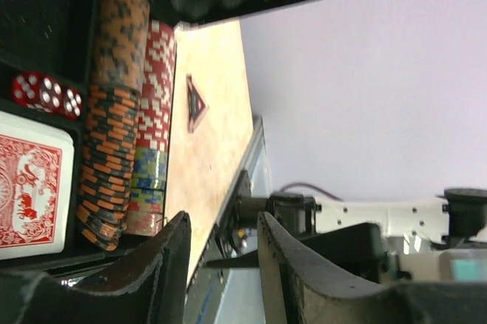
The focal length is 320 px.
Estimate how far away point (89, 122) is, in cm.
20.3
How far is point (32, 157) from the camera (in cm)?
16.2
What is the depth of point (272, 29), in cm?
68.5
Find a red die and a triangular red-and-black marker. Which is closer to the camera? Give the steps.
Red die: pixel (36, 89), depth ≈ 16.9 cm
Triangular red-and-black marker: pixel (197, 106), depth ≈ 42.7 cm
Comparison: 16.9 < 42.7
Answer: red die
